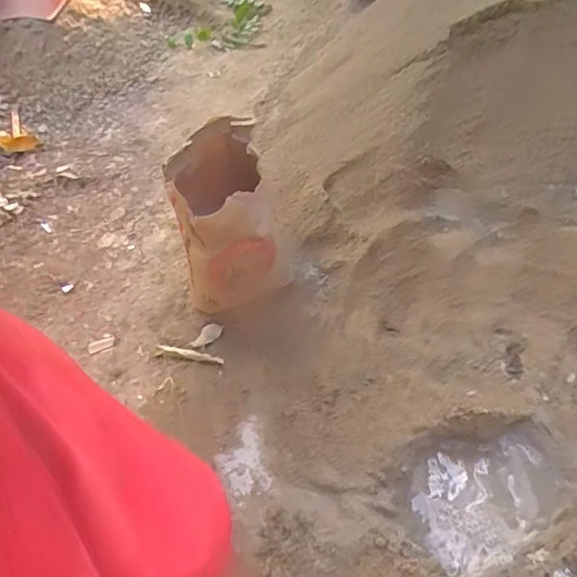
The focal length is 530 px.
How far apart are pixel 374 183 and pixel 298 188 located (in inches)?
13.84

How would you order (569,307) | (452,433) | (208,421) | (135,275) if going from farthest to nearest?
(135,275) > (569,307) > (208,421) > (452,433)

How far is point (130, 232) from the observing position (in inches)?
82.82

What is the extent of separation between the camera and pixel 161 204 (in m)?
2.169

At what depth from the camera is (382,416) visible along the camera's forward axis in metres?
1.443

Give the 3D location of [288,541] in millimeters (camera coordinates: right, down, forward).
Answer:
(1, 620, 1305)

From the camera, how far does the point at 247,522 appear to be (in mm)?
1366

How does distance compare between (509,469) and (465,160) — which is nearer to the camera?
(509,469)

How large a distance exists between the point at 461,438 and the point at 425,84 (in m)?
1.363

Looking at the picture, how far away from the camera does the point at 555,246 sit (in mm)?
1843

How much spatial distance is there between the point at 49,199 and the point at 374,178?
1332 millimetres

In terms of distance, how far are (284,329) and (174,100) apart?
156.4 centimetres

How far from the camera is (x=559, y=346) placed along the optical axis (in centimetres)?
169.6

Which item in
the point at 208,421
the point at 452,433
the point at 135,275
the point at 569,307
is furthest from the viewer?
the point at 135,275

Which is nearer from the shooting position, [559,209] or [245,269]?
[245,269]

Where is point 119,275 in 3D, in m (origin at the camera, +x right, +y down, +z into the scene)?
(-0.611, -0.048, 1.934)

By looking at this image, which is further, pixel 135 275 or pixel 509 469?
pixel 135 275

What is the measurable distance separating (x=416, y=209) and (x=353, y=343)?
57.0cm

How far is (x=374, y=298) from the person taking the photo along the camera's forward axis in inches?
73.21

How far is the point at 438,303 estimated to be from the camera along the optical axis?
1821 millimetres

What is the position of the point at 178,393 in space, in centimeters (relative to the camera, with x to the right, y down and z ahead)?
(-33.3, 31.6, 160.7)

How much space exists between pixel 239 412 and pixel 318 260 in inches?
25.75

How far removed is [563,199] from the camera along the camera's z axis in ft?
6.167
